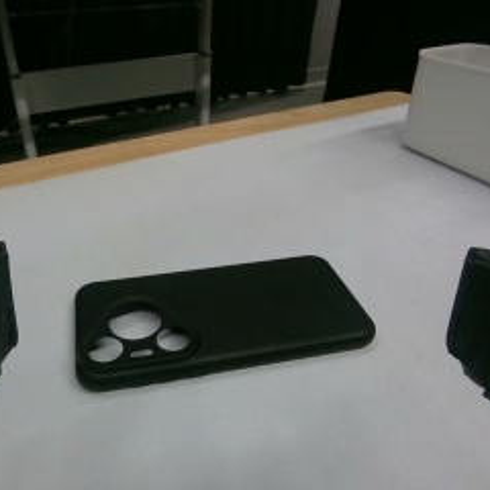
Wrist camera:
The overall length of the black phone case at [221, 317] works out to 6.4 inches.
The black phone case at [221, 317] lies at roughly 9.8 inches from the camera.
